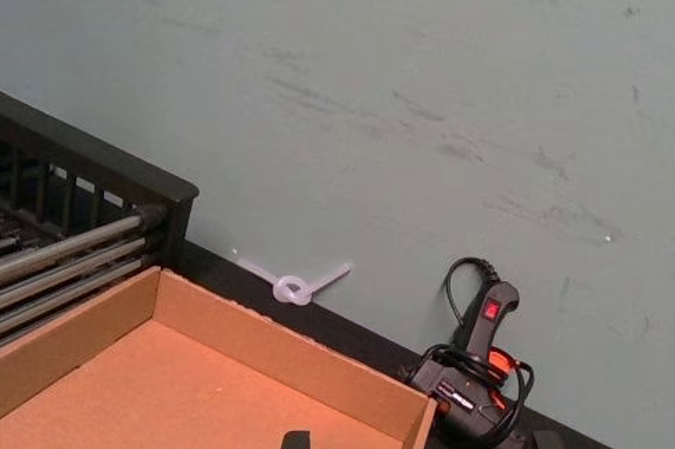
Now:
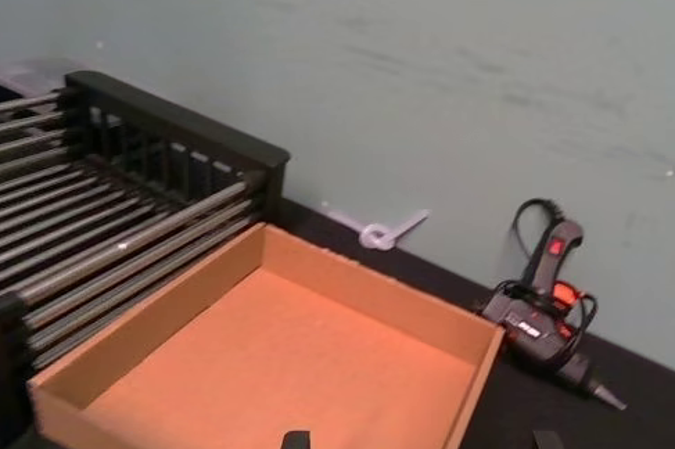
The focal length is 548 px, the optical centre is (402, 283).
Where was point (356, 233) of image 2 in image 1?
[269, 285]
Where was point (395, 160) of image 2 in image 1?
[318, 207]
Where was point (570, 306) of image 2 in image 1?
[505, 376]
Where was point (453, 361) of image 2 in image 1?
[380, 436]
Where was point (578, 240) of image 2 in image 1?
[514, 304]
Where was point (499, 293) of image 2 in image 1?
[429, 359]
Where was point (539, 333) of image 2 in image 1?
[473, 405]
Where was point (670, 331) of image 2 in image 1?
[602, 404]
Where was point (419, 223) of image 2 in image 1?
[340, 278]
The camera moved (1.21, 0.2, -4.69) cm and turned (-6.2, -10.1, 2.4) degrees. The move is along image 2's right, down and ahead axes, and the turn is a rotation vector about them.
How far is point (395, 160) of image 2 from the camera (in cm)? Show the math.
Same point in image 1: (318, 207)
Lens distortion: small
Corrected for the turn = (318, 207) rotated by (6.2, 10.1, -2.4) degrees = (410, 148)
Shift in x = 410 − 395 = 15 px
Pixels from centre = 410 − 402 = 8 px
Depth = (focal length × move right − pixels from centre × move ahead) ÷ shift = (548 × 1.21 − 8 × (-4.69)) ÷ 15 = (663.08 − (-37.52)) ÷ 15 = 700.6 ÷ 15 = 46.7 cm
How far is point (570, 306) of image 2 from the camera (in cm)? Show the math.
Same point in image 1: (505, 376)
Lens distortion: small
Corrected for the turn = (505, 376) rotated by (6.2, 10.1, -2.4) degrees = (610, 312)
Shift in x = 610 − 570 = 40 px
Pixels from centre = 610 − 402 = 208 px
Depth = (focal length × move right − pixels from centre × move ahead) ÷ shift = (548 × 1.21 − 208 × (-4.69)) ÷ 40 = (663.08 − (-975.52)) ÷ 40 = 1638.6 ÷ 40 = 41.0 cm
